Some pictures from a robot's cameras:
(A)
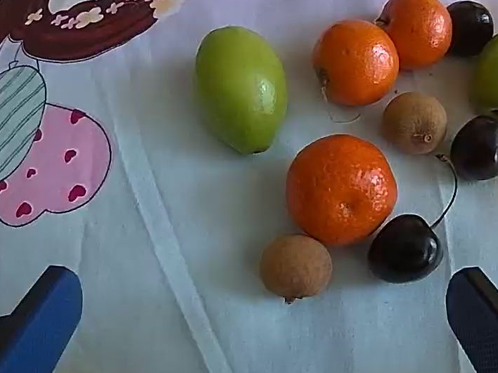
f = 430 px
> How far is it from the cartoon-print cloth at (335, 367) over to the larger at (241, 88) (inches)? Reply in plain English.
~4.4 inches
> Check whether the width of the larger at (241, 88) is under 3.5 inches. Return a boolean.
true
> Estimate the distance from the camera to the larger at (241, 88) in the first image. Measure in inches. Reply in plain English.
It's 6.5 inches away.
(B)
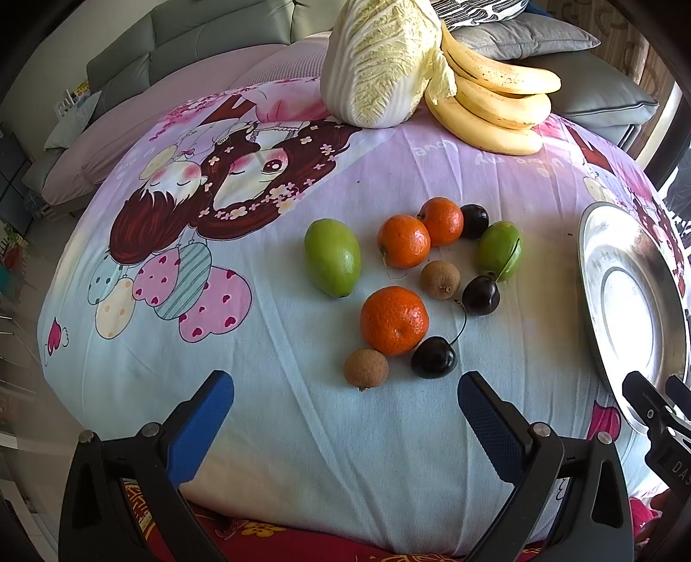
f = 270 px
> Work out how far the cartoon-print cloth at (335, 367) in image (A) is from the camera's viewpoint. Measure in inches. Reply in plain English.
Approximately 5.7 inches.
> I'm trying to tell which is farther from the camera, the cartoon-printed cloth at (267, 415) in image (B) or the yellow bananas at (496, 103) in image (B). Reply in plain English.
the yellow bananas
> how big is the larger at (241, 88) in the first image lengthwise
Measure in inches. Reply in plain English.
Best guess, 2.1 inches.
